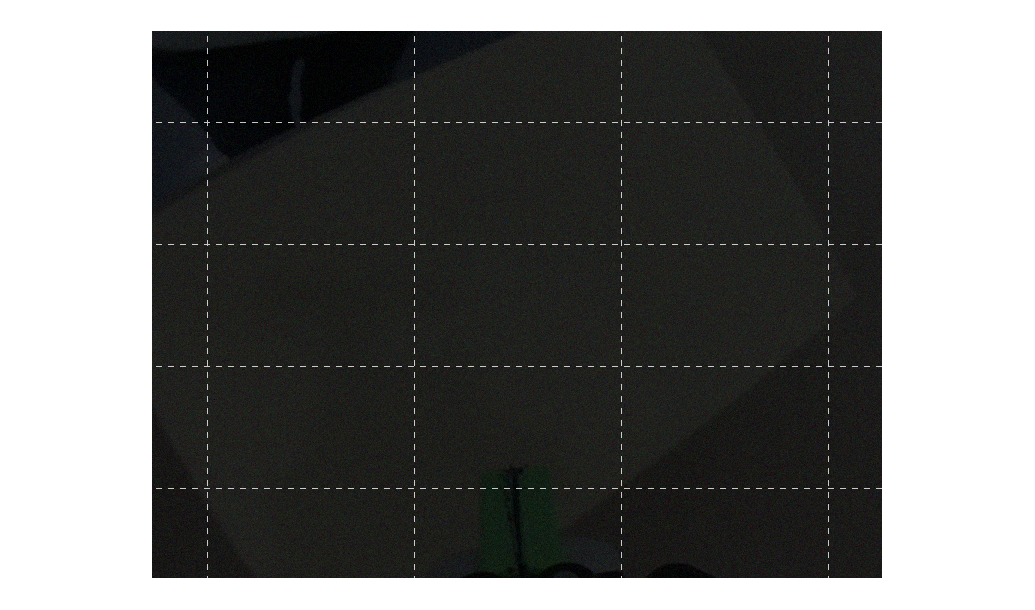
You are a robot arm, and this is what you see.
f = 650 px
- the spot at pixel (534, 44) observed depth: 308 millimetres
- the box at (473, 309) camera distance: 284 millimetres
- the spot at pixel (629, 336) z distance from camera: 300 millimetres
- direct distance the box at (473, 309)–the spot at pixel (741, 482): 266 millimetres
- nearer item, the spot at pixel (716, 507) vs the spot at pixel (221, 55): The spot at pixel (716, 507)
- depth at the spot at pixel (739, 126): 330 millimetres
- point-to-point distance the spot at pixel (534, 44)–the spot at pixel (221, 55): 364 millimetres
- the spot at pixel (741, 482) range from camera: 436 millimetres
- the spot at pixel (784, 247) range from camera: 328 millimetres
